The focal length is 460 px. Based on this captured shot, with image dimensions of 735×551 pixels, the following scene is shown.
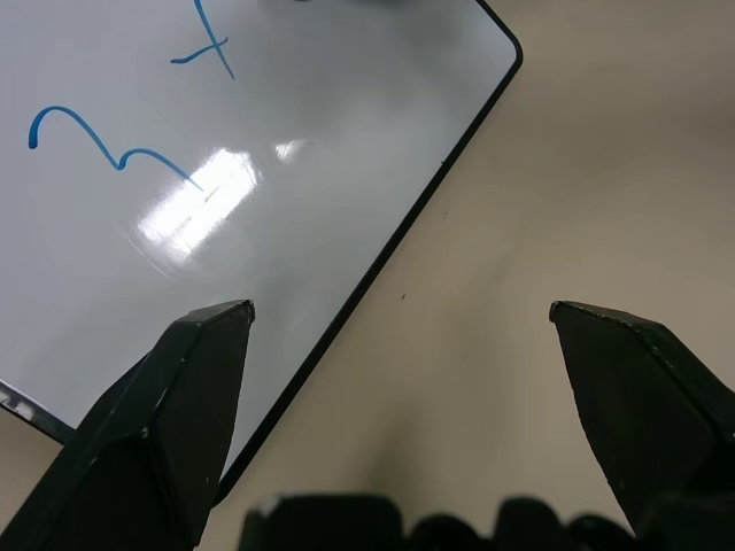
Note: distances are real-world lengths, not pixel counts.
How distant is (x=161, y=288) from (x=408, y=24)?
0.573ft

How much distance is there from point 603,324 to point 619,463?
0.080 ft

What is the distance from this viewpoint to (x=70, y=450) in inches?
2.24

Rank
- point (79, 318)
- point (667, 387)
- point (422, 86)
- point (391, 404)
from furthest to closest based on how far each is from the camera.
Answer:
point (422, 86)
point (391, 404)
point (79, 318)
point (667, 387)

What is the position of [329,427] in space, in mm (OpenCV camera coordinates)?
(-14, 55, 167)

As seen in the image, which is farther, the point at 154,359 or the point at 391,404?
the point at 391,404

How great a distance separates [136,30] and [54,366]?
4.85 inches

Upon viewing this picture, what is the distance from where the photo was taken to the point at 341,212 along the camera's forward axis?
0.625 feet

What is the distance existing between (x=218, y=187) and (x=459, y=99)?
0.135 meters

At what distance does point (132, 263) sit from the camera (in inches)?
5.99

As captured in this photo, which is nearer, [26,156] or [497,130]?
[26,156]

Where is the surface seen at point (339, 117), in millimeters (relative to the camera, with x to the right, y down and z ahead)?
(-12, -71, 198)

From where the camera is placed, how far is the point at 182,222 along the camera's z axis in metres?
0.161

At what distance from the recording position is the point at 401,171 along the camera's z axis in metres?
0.208

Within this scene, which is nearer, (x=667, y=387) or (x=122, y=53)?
(x=667, y=387)

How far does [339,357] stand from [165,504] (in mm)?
117

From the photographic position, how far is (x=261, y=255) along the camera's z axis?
0.172m

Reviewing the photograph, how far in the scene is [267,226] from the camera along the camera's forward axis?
0.175m

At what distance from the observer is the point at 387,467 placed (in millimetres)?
154

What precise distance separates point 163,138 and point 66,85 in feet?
0.112

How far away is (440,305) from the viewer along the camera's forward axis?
0.617ft

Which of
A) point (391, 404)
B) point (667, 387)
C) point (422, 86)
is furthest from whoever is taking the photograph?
point (422, 86)

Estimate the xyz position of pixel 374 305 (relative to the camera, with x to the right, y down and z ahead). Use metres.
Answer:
(0.003, 0.012, 0.191)
